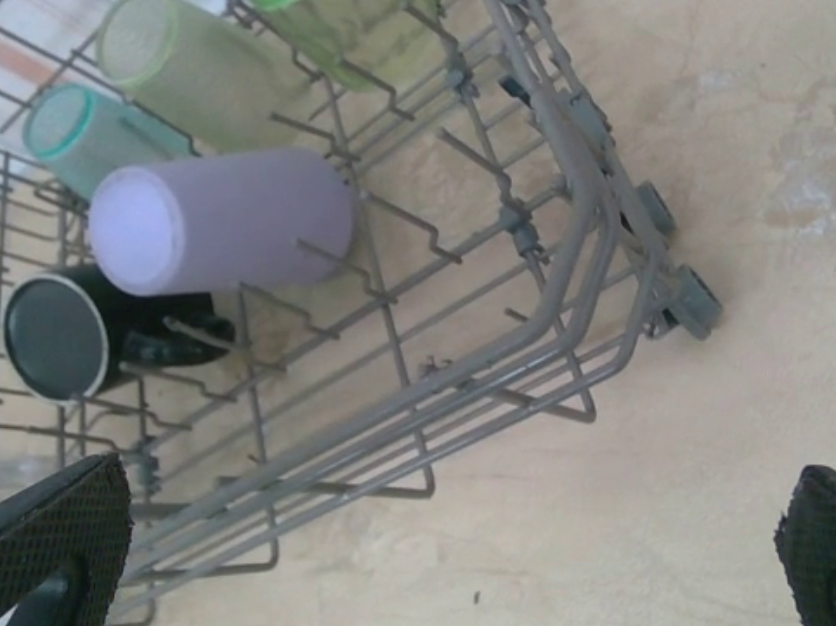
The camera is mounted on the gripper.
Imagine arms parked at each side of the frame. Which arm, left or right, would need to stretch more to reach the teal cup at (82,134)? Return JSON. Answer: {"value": "right"}
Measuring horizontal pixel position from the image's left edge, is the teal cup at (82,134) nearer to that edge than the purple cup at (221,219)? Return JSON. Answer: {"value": "yes"}
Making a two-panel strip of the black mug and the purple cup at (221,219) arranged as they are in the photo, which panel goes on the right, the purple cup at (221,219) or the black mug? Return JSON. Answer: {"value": "the purple cup"}
